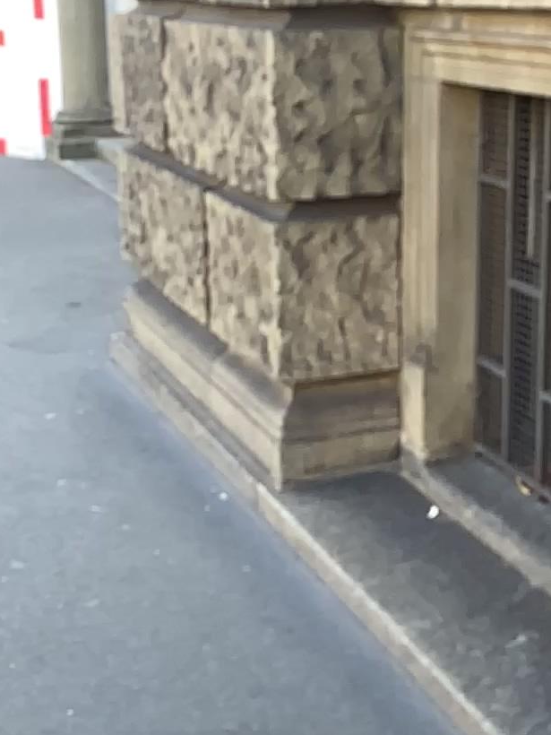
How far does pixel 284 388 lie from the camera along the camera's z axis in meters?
3.92

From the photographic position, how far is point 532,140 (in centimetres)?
333

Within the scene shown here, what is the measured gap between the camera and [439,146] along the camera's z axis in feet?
11.8

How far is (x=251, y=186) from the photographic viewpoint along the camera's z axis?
153 inches

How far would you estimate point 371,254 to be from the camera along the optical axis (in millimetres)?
3774

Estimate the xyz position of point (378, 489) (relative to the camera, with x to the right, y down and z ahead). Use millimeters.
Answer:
(279, 327, 3829)

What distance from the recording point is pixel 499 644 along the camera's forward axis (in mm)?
2965

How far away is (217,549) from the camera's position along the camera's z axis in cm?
373

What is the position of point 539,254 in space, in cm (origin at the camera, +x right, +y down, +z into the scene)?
(64, -27, 337)

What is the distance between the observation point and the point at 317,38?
3.67m

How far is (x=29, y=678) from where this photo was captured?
3130 millimetres

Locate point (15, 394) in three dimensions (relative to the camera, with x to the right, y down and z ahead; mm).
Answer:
(-916, 95, 5020)
